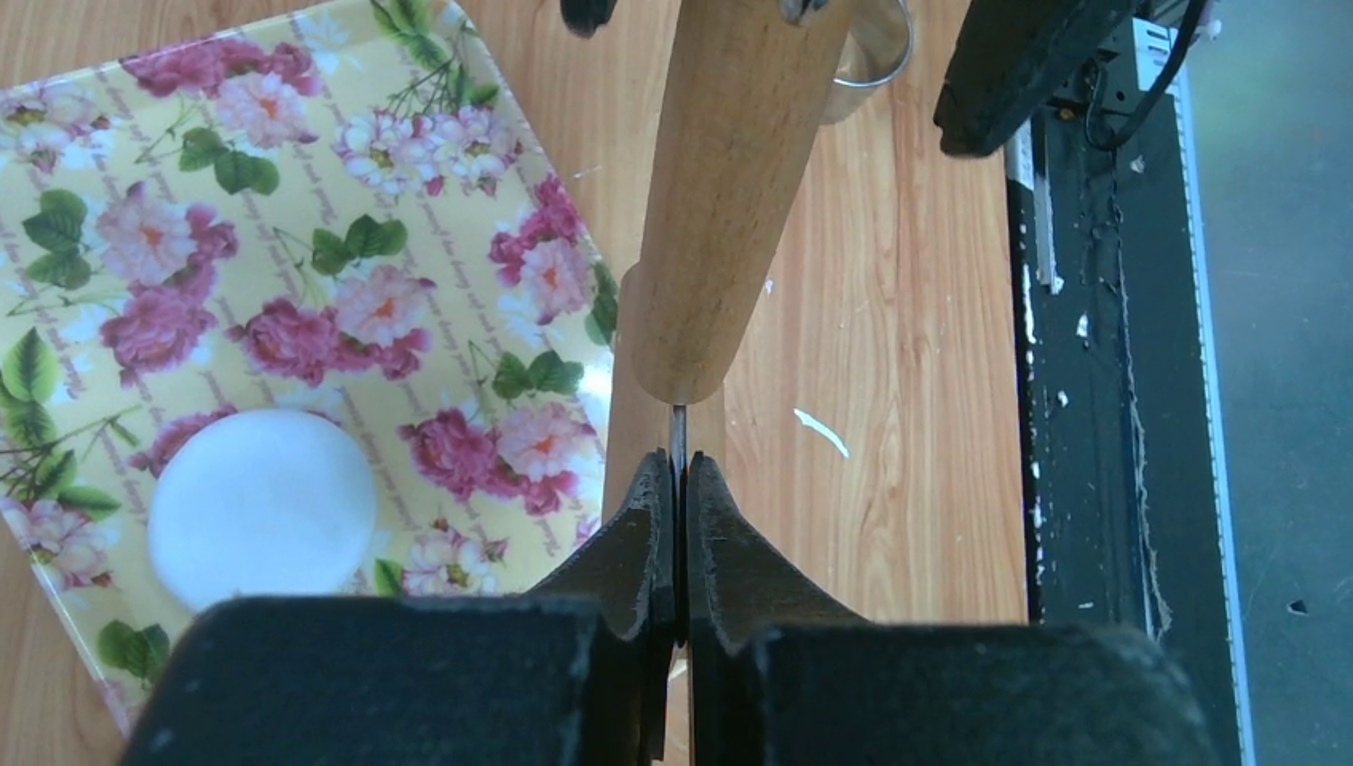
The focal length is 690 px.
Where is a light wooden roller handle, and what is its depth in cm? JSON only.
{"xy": [753, 63], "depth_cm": 8.7}
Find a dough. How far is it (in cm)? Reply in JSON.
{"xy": [260, 527], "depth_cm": 23.2}
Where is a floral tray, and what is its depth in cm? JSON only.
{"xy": [294, 235], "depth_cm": 26.5}
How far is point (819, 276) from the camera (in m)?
0.329
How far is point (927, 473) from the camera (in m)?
0.329
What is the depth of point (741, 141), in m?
0.095
